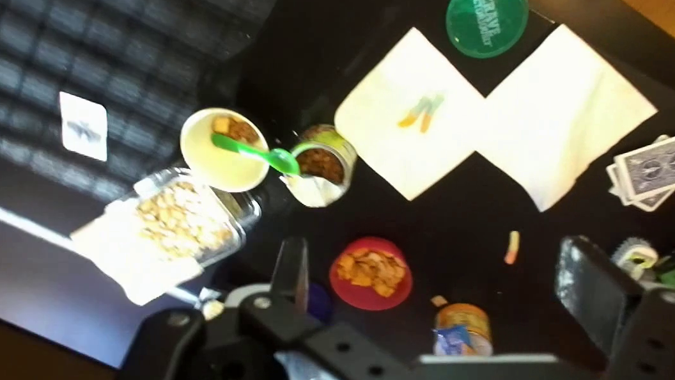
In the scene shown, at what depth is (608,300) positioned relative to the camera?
5.02 inches

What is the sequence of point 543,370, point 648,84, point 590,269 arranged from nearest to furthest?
point 543,370, point 590,269, point 648,84

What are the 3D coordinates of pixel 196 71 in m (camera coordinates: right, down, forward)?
(-0.186, -0.156, 0.628)

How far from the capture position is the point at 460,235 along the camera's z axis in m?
0.674

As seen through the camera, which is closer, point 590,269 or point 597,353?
point 590,269

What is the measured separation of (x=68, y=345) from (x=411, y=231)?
776 millimetres

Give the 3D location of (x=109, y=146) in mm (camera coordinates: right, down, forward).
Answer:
(-338, -65, 707)

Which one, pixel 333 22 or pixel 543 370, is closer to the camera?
pixel 543 370

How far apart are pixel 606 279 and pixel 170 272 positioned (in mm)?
702

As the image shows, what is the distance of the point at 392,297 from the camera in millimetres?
717

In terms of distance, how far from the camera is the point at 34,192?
77.9 cm

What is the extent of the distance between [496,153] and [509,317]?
290 millimetres

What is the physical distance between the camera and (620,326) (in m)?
0.121

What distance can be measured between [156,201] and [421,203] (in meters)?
0.381

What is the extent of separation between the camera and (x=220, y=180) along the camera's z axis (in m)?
0.637

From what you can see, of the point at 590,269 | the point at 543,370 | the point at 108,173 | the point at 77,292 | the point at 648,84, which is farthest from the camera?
the point at 77,292

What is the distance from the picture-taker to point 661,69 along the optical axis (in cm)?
51.8

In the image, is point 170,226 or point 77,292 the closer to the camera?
point 170,226

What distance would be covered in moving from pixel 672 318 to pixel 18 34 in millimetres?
774

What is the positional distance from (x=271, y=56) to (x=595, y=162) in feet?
1.408

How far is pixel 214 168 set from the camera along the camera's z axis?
640 mm

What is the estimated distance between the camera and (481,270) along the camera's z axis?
0.698 m

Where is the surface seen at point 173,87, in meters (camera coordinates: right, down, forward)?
(-0.222, -0.139, 0.644)
